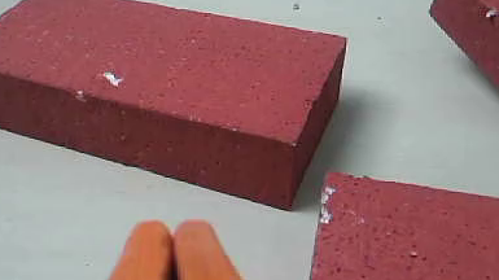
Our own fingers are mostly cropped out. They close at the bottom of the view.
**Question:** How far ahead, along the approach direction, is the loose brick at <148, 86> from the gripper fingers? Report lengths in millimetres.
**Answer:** Roughly 259 millimetres.

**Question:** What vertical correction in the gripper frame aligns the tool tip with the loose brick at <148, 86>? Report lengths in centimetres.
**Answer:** Go 5.3 centimetres down.

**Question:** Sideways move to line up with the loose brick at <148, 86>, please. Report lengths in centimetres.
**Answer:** Looks like 1.2 centimetres left.

